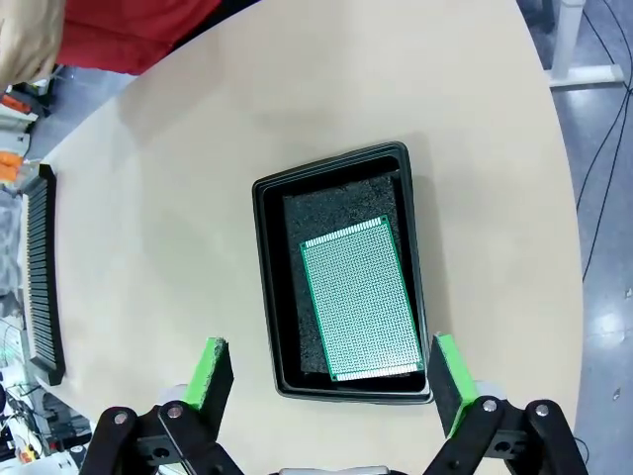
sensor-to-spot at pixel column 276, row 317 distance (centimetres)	29.3
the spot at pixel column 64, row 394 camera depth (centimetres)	62.1
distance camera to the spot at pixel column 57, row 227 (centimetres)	60.9
